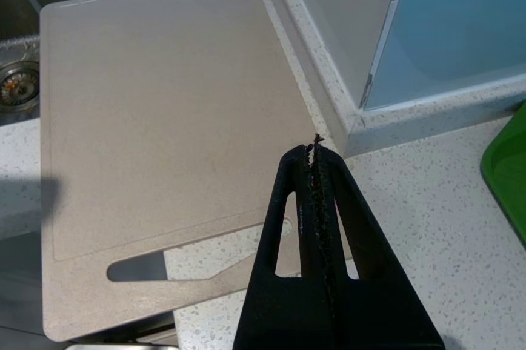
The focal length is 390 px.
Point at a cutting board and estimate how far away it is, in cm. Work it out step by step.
Location: (176, 115)
Edge pixels: (42, 174), (312, 125)
Apparent size = √((312 − 42)² + (174 − 125)²) = 274 px
Actual size ≈ 24.7 cm
Distance = focal length × actual size / apparent size = 390 × 24.7 / 274 = 35.2 cm
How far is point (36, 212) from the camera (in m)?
0.334
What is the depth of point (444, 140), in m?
0.367
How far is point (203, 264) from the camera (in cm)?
30.8
